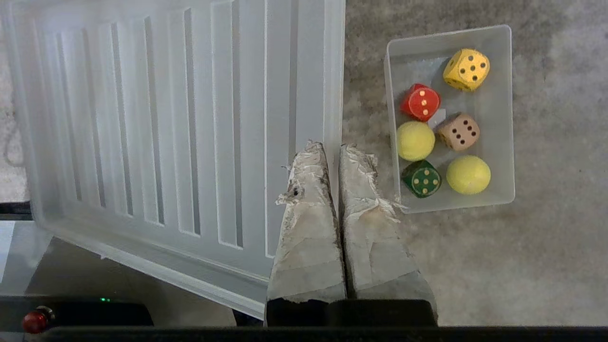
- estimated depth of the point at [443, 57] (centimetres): 51.6
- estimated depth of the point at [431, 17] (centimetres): 51.1
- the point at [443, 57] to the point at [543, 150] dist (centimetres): 24.4
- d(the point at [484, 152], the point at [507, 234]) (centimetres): 18.0
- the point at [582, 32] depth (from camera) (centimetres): 50.3
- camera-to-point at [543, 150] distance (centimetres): 54.0
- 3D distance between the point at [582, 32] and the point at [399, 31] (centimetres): 29.8
